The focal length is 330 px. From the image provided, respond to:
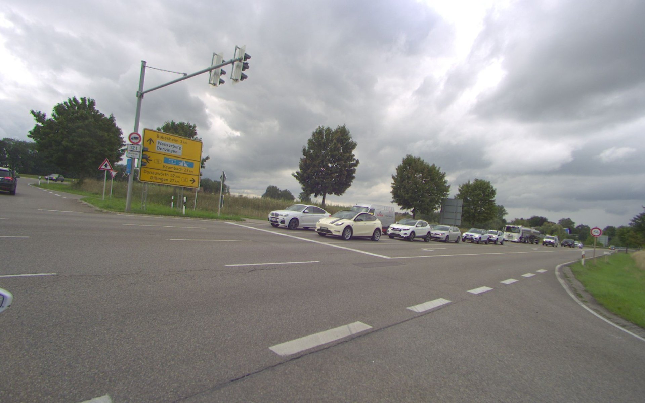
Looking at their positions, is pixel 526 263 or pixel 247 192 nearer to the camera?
pixel 526 263

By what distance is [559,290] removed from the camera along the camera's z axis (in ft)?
33.0

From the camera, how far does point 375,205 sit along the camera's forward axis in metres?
27.0

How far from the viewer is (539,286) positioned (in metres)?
10.3

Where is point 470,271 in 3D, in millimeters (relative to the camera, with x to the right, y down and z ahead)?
(5052, 2033, 11447)

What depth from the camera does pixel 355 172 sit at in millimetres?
38357

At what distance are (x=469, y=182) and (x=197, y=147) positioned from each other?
56611mm

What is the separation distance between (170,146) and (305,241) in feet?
34.3

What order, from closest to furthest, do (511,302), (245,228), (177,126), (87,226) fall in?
1. (511,302)
2. (87,226)
3. (245,228)
4. (177,126)

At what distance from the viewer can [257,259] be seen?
8.39m

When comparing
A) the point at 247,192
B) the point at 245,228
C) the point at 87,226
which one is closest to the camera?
the point at 87,226

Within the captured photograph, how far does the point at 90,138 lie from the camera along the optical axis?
40.4m

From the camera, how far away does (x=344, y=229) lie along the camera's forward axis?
17248 millimetres

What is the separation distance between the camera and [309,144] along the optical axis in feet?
133

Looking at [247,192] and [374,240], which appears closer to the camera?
[374,240]

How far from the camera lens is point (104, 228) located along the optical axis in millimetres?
10316

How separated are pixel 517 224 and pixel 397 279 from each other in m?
59.7

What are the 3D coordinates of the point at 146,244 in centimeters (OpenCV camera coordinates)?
(-448, 83, 838)

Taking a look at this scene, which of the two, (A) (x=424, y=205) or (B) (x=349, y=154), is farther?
(A) (x=424, y=205)

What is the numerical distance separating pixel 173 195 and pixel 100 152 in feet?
43.6

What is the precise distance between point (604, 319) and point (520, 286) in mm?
2682

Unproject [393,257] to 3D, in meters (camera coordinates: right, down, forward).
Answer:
(2.67, 1.72, 12.63)

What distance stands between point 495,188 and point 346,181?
38345mm
